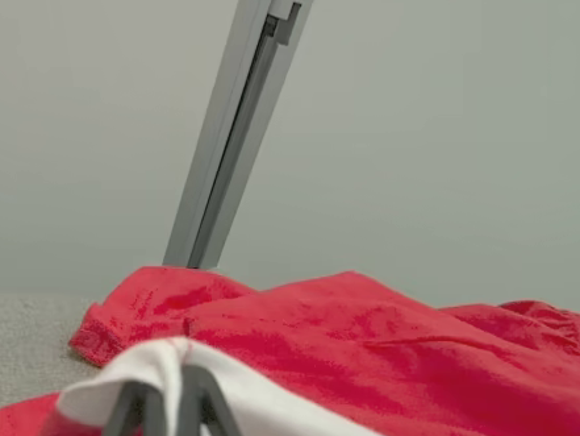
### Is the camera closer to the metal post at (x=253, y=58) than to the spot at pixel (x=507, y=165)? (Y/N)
Y

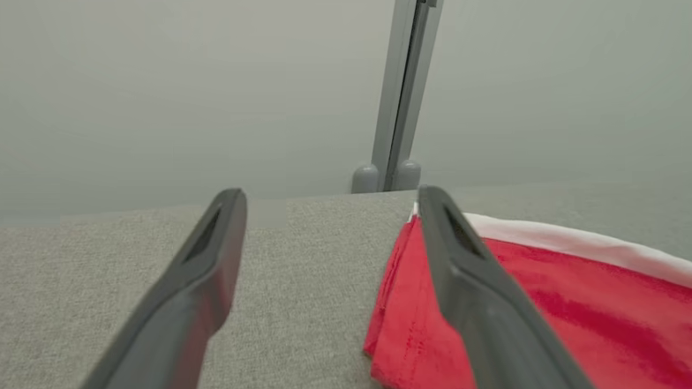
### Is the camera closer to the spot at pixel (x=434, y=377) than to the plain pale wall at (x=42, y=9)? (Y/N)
Y

